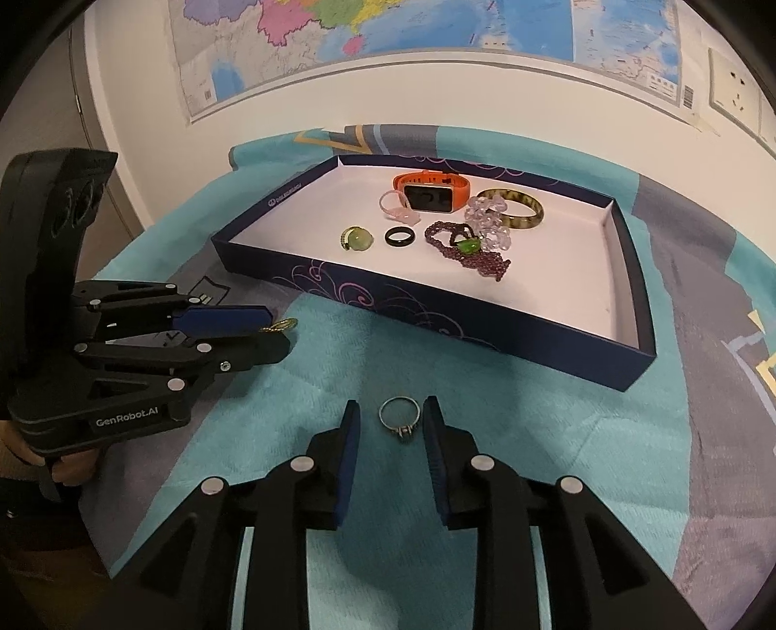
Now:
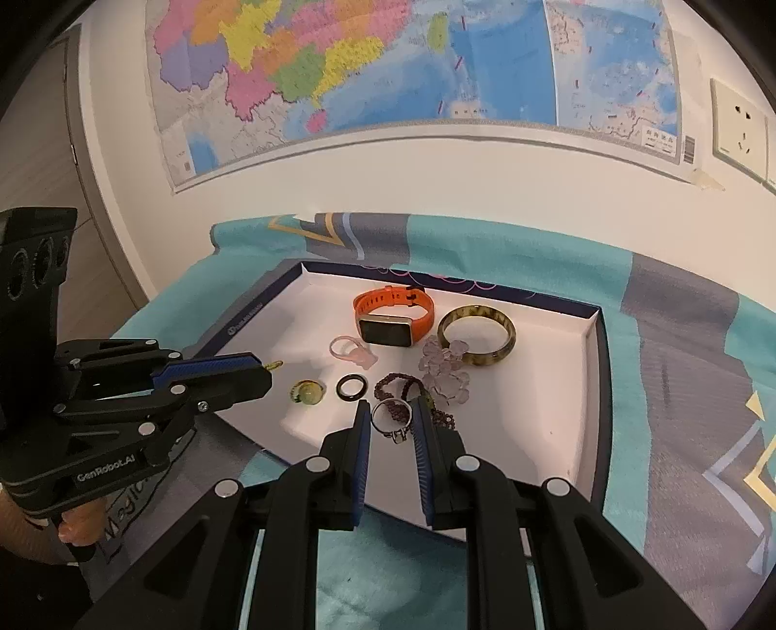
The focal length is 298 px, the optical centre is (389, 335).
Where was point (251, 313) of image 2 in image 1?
[290, 191]
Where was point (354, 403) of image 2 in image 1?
[404, 248]
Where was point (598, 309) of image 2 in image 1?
[613, 199]
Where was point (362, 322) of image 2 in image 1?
[406, 189]
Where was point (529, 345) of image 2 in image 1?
[554, 223]
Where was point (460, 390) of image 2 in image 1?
[502, 237]
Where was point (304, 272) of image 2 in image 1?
[339, 165]
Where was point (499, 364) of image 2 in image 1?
[532, 230]
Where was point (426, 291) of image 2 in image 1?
[460, 175]
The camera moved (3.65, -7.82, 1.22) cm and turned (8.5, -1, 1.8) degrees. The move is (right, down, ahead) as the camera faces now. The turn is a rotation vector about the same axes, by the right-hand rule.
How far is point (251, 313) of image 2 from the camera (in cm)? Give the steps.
Match in image 1: (290, 191)
Lens distortion: too large to triangulate
Depth by eye ~ 26.6 cm
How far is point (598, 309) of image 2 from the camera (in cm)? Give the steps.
Match in image 1: (613, 199)
Lens distortion: too large to triangulate
Depth by eye ~ 19.0 cm
